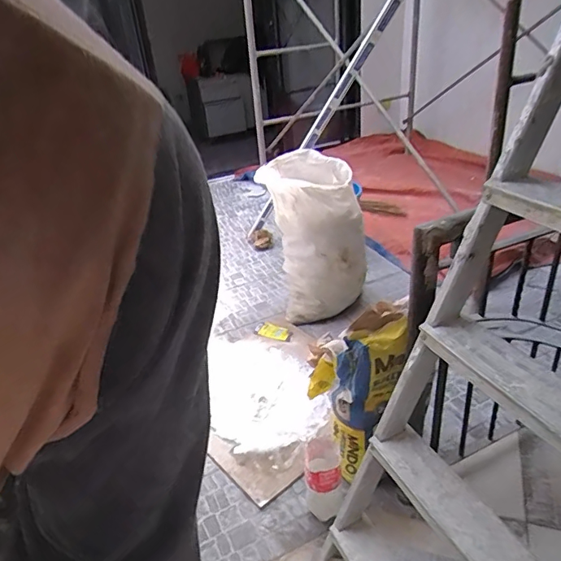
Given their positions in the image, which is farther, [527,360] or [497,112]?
[497,112]

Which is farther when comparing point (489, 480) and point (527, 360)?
point (489, 480)

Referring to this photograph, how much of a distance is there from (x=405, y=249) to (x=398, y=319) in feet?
4.941

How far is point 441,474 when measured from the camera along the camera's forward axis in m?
0.786

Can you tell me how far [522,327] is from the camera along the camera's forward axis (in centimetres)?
192.0

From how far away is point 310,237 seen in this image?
1818 mm

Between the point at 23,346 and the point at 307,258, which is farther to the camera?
the point at 307,258

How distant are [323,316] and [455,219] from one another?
133.0 centimetres

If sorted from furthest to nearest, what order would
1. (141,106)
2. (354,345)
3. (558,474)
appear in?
(558,474) → (354,345) → (141,106)

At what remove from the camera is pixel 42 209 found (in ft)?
0.506

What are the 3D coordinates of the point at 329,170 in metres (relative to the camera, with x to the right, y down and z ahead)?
(0.189, -0.422, 1.818)

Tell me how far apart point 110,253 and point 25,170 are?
37 mm

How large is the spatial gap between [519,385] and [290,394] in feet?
3.623

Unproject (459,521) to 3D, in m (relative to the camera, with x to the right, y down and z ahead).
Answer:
(0.273, 0.367, 0.721)

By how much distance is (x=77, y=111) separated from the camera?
0.154 metres

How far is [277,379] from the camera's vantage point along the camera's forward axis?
1.752 meters

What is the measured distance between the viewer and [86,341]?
0.180 meters

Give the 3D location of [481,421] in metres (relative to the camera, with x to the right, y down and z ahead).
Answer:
(0.659, 0.462, 1.553)

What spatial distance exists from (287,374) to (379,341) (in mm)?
754

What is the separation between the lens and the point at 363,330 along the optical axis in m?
1.062

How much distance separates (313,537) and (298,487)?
0.160m

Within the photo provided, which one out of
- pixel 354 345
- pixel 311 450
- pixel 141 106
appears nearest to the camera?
pixel 141 106

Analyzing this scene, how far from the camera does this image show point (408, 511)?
4.089 feet
